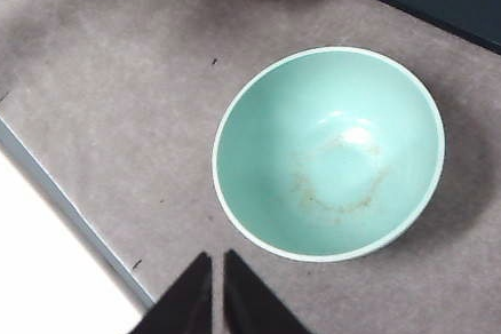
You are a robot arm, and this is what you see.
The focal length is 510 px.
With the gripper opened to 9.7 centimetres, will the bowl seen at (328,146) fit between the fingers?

no

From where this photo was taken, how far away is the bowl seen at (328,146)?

32.2 centimetres

